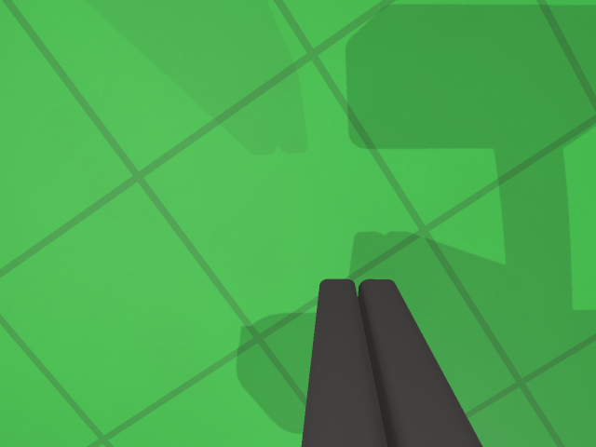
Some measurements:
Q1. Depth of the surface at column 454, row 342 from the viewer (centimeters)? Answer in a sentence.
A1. Relative to the camera, the surface at column 454, row 342 sits at a depth of 12.2 cm.

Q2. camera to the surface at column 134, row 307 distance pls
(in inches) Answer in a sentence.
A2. The surface at column 134, row 307 appears at a camera distance of 4.6 in.

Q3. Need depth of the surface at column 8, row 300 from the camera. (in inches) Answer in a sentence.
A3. The distance between the lens and the surface at column 8, row 300 is 4.6 in.

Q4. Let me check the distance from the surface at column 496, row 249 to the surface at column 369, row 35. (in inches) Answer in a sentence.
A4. As the crow flies, the surface at column 496, row 249 to the surface at column 369, row 35 is 2.5 in.

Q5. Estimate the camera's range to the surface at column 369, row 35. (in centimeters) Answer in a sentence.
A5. The estimated depth of the surface at column 369, row 35 from the camera is 10.7 cm.

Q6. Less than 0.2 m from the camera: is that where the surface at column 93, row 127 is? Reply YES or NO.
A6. YES

